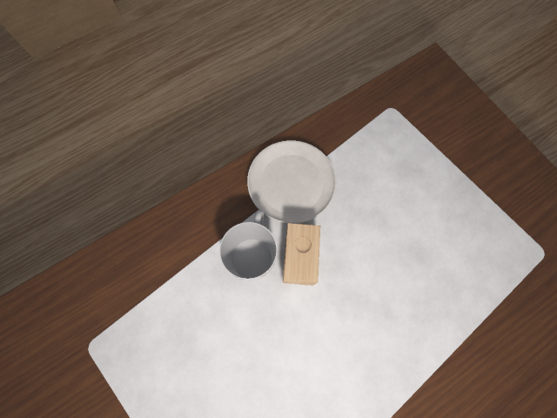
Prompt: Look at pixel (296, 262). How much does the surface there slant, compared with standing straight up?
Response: 90°

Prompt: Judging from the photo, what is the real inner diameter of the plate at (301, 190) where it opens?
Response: 6 inches

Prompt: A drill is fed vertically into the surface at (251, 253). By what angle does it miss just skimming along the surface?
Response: 90°

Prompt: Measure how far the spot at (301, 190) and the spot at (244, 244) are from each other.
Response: 5 inches

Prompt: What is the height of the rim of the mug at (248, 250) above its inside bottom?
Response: 3 inches

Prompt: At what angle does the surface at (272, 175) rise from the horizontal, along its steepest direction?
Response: 0°

